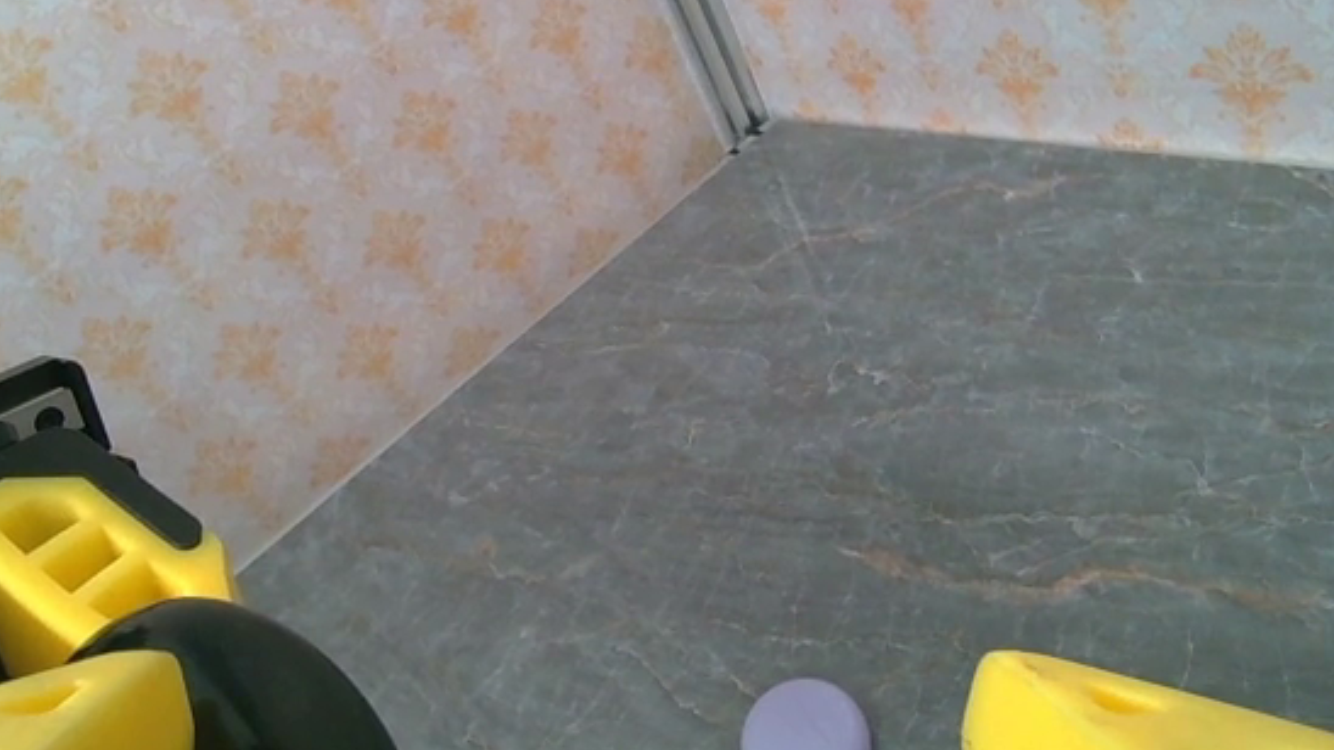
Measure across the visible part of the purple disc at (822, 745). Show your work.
Physical size ≈ 4.8 cm
Endpoints: (741, 745), (870, 745)
Size in pixels = 870 - 741 = 129 px
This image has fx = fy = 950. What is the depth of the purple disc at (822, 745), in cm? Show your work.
Depth = focal length × physical size / size in pixels = 950 × 4.8 / 129 = 35.3 cm
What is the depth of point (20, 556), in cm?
13.9
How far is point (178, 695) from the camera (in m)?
0.092
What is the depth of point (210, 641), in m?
0.107
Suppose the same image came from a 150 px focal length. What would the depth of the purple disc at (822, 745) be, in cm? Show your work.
Depth = focal length × physical size / size in pixels = 150 × 4.8 / 129 = 5.6 cm
